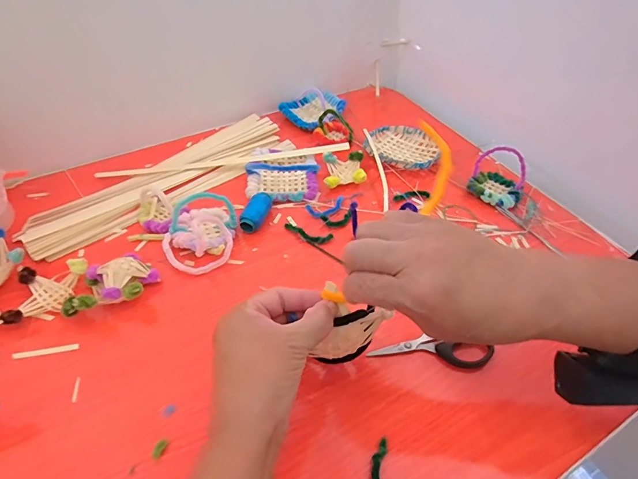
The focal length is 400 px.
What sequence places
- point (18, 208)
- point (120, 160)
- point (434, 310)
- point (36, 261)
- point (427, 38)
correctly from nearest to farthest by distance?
1. point (434, 310)
2. point (36, 261)
3. point (18, 208)
4. point (120, 160)
5. point (427, 38)

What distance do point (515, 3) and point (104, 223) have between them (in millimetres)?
543

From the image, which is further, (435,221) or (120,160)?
(120,160)

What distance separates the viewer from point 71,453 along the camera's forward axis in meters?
0.319

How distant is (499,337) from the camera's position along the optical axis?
241mm

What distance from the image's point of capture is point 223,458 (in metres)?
0.229

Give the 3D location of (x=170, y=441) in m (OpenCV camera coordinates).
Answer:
(-0.120, 0.163, 0.322)

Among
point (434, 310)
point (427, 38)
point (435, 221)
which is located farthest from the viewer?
point (427, 38)

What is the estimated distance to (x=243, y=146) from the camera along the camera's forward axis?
0.574m

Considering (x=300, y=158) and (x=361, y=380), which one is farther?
(x=300, y=158)

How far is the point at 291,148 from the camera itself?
0.592m

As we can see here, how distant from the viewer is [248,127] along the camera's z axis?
0.612m

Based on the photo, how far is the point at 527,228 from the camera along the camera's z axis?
48.7 centimetres

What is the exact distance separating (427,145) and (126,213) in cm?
42.6

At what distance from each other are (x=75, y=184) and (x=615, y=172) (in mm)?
675

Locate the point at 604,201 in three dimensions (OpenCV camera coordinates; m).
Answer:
(0.360, -0.048, 0.501)

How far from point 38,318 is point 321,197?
34.0cm

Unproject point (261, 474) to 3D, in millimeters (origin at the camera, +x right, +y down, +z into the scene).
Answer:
(-34, 138, 234)

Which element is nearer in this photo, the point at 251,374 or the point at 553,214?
the point at 251,374

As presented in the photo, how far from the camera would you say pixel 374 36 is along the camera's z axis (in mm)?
684

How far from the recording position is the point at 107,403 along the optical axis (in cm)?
34.5

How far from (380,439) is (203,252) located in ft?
0.867

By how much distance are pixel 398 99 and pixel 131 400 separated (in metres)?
0.606
